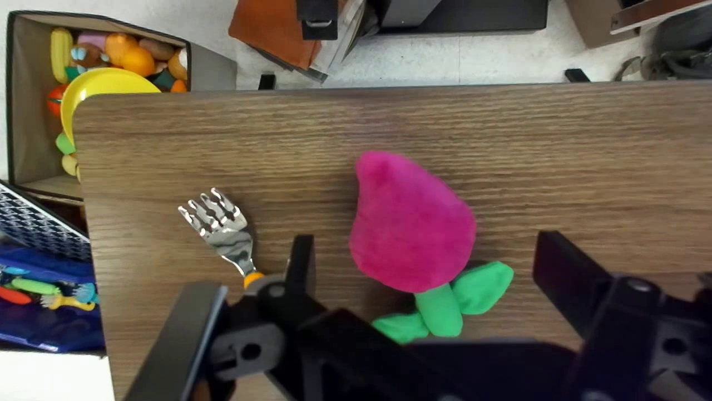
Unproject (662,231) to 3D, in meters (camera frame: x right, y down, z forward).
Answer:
(0.178, 0.017, 0.238)

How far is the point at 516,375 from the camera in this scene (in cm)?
8.7

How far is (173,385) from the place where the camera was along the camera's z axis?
8.1cm

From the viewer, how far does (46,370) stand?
3.515ft

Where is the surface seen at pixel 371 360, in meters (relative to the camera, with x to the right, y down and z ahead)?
(0.003, 0.032, 0.083)

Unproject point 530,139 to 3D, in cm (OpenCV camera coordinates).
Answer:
(9.7, -3.5, 22.8)

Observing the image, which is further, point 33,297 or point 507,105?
point 33,297

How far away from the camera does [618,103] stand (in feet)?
0.73

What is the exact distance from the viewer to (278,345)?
0.11 m

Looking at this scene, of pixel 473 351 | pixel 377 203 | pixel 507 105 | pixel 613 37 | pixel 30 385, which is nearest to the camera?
pixel 473 351

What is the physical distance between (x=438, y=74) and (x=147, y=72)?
0.58m

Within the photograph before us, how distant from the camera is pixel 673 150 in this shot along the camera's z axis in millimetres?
228

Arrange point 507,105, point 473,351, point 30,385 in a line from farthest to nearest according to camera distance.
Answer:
point 30,385 → point 507,105 → point 473,351

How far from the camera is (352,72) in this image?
897 millimetres

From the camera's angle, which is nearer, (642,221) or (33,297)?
(642,221)

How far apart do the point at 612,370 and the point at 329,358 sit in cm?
5.6

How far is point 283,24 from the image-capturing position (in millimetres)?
742

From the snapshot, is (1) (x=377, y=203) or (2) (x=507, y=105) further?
(2) (x=507, y=105)

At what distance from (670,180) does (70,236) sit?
892 millimetres

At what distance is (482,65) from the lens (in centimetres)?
89.4

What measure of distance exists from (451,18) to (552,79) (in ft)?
0.87

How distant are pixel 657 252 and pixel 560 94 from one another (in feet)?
0.36

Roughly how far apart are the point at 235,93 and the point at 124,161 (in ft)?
0.25
